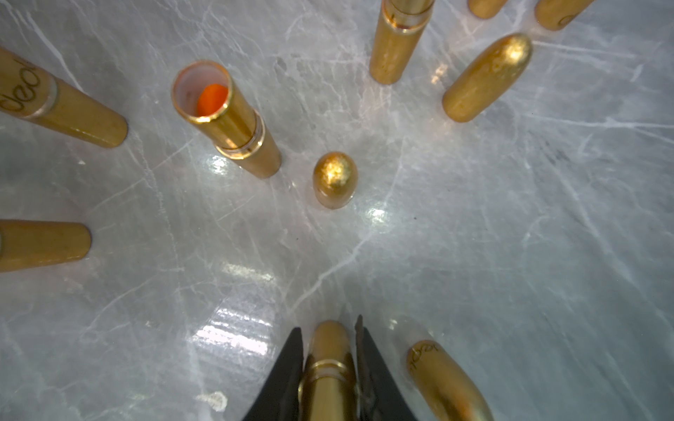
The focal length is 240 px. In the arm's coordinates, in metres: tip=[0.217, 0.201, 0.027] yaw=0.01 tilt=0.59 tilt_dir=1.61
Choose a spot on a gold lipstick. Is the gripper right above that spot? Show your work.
Gold lipstick: pixel (330, 349)
Going straight down, the gripper lands at: (331, 340)
Error right in the image ≈ 0.000 m
Error up in the image ≈ 0.001 m
Image right, in the arm's axes = (cos(yaw), sin(yaw)) = (cos(0.01), sin(0.01)) = (1.000, 0.010)
Image up, in the arm's axes = (-sin(yaw), cos(yaw)) = (-0.010, 1.000)
Move = error right × image right + error up × image up = 0.000 × (1.000, 0.010) + 0.001 × (-0.010, 1.000) = (0.000, 0.001) m
Goal = tip + move = (0.217, 0.201) + (0.000, 0.001) = (0.217, 0.202) m
Distance to move = √(0.000² + 0.001²) = 0.001 m
Lined up (within 0.02 m)? 0.001 < 0.02, so yes
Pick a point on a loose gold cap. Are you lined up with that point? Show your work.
Loose gold cap: pixel (444, 379)
Going straight down, the gripper lands at: (331, 340)
Error right in the image ≈ 0.042 m
Error up in the image ≈ -0.010 m
Image right, in the arm's axes = (cos(yaw), sin(yaw)) = (cos(0.01), sin(0.01)) = (1.000, 0.010)
Image up, in the arm's axes = (-sin(yaw), cos(yaw)) = (-0.010, 1.000)
Move = error right × image right + error up × image up = 0.042 × (1.000, 0.010) + (-0.010) × (-0.010, 1.000) = (0.042, -0.010) m
Goal = tip + move = (0.217, 0.201) + (0.042, -0.010) = (0.259, 0.191) m
Distance to move = √(0.042² + (-0.010)²) = 0.043 m
Lined up (within 0.02 m)? 0.043 ≥ 0.02, so no
